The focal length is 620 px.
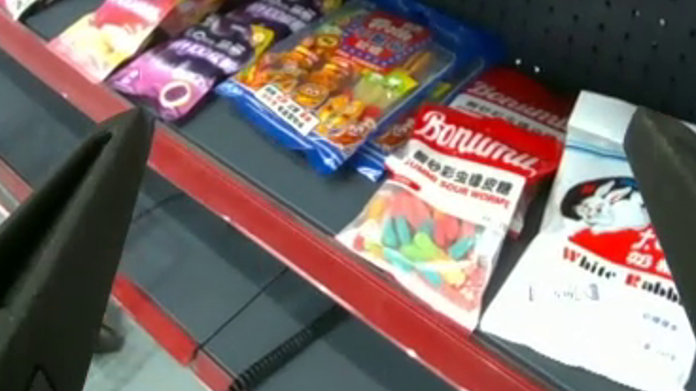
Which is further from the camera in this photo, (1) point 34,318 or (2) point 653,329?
(2) point 653,329

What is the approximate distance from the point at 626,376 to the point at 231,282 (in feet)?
2.129

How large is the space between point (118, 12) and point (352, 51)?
28.7cm

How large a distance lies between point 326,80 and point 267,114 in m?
0.067

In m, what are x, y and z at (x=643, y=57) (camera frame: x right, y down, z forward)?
(0.267, -0.124, 0.555)

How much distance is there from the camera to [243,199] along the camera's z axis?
21.40 inches

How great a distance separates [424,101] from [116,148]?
489mm

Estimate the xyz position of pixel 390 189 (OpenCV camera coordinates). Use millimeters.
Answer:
(35, -5, 504)

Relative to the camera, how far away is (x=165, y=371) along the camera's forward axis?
3.231 ft

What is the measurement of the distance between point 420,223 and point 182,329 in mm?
557

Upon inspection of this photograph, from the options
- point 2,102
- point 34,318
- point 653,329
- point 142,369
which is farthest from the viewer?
point 2,102

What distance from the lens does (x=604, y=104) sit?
0.500 m

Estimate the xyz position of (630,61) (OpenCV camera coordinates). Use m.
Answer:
(0.260, -0.123, 0.566)

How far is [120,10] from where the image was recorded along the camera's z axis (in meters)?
0.693

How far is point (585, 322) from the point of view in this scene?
1.410 ft

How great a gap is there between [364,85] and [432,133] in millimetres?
95

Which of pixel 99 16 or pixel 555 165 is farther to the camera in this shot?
pixel 99 16

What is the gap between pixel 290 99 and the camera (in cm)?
56.9

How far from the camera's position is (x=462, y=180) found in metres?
0.490

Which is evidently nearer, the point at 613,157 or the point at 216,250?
the point at 613,157

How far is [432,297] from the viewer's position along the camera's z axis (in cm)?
45.5

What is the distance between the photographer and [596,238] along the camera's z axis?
451mm

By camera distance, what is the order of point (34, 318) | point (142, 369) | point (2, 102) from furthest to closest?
point (2, 102) → point (142, 369) → point (34, 318)
